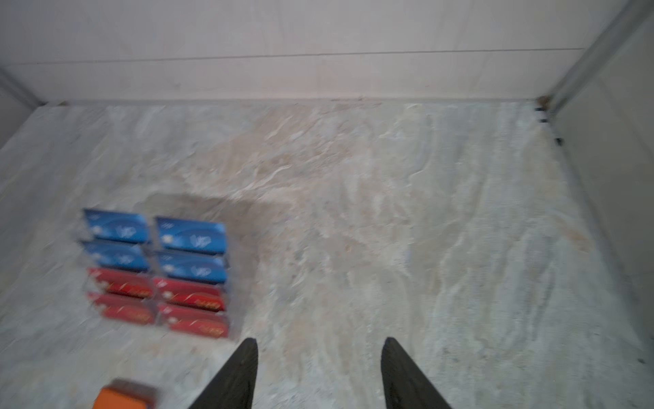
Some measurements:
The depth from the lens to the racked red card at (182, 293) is 27.5 cm.
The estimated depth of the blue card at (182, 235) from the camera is 26.3 cm.
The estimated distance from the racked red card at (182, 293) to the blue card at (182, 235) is 6.8 cm.
